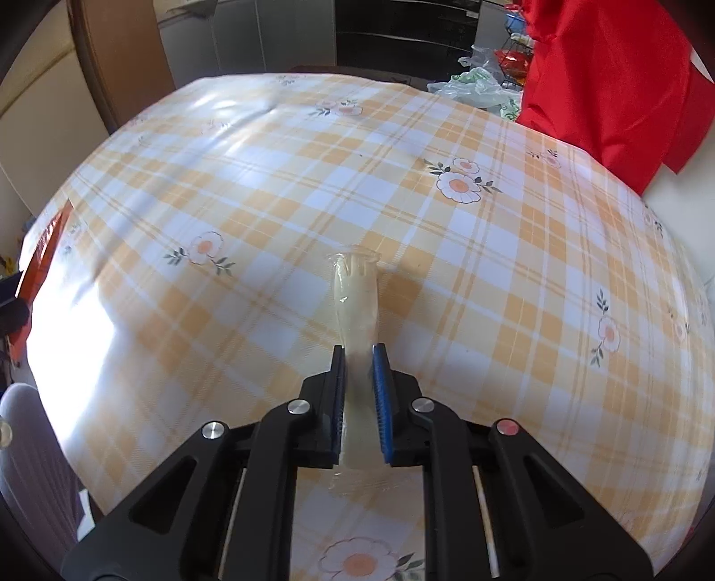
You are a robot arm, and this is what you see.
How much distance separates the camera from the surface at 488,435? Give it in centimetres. ~6.9 cm.
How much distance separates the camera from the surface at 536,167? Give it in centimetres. ~23.8 cm.
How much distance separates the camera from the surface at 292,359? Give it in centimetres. ~14.1 cm.
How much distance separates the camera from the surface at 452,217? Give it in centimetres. ~19.2 cm.
